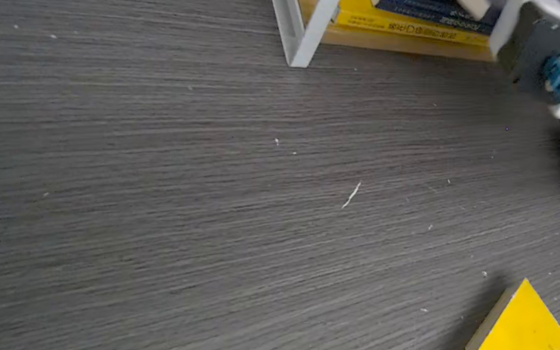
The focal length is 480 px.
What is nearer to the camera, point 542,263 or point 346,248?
point 346,248

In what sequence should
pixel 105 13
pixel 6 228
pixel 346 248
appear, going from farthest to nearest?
pixel 105 13
pixel 346 248
pixel 6 228

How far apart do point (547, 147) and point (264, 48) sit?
25.8cm

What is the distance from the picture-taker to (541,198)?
370 mm

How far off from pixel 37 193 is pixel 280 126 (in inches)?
5.00

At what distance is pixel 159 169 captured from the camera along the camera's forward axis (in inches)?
11.62

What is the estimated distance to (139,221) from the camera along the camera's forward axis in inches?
11.08

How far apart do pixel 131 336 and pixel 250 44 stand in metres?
0.182

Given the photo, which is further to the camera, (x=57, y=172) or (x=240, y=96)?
(x=240, y=96)

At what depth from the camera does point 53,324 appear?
10.01 inches

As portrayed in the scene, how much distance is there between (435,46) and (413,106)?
45 mm

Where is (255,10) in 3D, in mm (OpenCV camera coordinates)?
(-11, -104, 358)

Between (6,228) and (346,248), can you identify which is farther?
(346,248)

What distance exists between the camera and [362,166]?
33.2 centimetres

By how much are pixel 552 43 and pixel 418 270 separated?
0.166 metres

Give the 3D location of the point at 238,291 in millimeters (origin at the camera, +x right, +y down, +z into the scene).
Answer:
(-19, 60, 278)

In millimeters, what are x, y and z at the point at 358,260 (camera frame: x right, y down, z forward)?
(51, 50, 304)

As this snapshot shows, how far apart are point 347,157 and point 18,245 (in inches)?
6.93

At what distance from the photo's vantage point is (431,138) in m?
0.360

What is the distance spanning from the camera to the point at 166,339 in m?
0.261

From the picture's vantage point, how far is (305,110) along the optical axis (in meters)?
0.337

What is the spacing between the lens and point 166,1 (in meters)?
0.339

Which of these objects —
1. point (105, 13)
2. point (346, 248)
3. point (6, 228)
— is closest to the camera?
point (6, 228)
